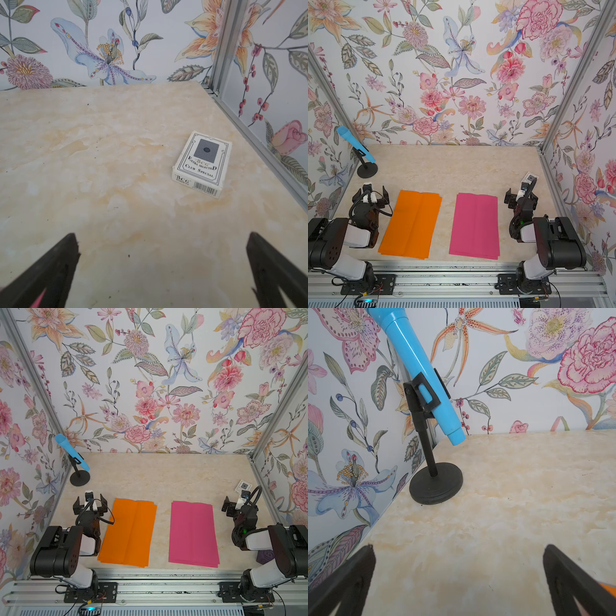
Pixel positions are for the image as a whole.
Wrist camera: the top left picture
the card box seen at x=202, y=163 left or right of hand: Right.
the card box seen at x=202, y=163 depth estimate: 0.24 meters.
